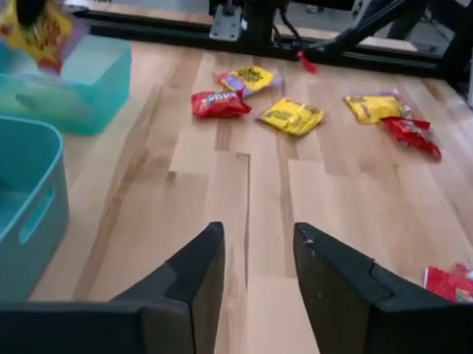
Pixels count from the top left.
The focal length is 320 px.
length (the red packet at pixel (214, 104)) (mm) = 71
